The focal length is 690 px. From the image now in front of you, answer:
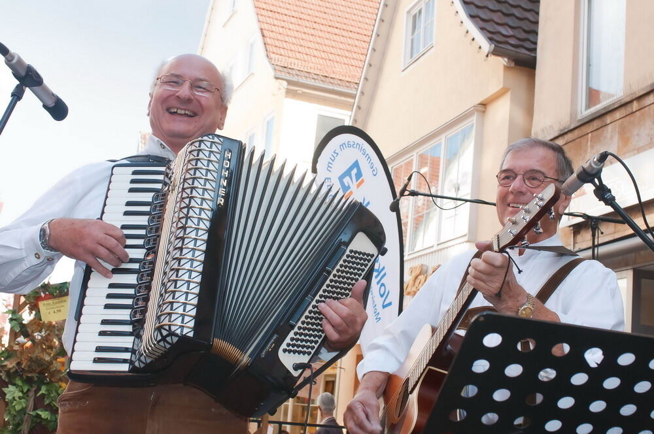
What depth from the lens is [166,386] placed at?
7.58 ft

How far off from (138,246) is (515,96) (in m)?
6.47

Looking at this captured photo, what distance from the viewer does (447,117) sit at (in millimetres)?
8953

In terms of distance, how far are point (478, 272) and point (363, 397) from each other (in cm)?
78

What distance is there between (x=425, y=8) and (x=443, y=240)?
3832 millimetres

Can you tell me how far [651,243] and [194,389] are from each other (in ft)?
5.42

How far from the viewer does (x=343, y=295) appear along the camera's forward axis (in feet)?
7.68

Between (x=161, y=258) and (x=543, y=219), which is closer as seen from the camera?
(x=161, y=258)

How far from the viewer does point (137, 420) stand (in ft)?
7.45

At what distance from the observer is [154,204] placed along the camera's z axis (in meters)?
2.26

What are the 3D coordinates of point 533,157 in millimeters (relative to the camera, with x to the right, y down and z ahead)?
(850, -243, 2846)

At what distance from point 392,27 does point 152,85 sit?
29.7 feet

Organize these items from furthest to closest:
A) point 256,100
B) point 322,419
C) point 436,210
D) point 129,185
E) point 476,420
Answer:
point 256,100 > point 436,210 > point 322,419 > point 129,185 > point 476,420

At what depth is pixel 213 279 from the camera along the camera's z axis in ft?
7.02

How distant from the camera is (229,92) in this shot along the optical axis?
9.34ft

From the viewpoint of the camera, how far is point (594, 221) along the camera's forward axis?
532cm

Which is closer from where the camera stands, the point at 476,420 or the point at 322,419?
the point at 476,420

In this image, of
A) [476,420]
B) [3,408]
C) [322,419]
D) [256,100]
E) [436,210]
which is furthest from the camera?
[256,100]

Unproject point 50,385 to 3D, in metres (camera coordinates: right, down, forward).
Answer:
(-2.10, 1.28, 5.25)

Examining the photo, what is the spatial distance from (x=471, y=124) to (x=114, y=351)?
279 inches

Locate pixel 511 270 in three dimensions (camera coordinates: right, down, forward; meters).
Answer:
(0.59, 0.17, 2.23)

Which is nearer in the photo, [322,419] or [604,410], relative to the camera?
[604,410]

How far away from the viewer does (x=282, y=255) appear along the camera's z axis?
2391 mm
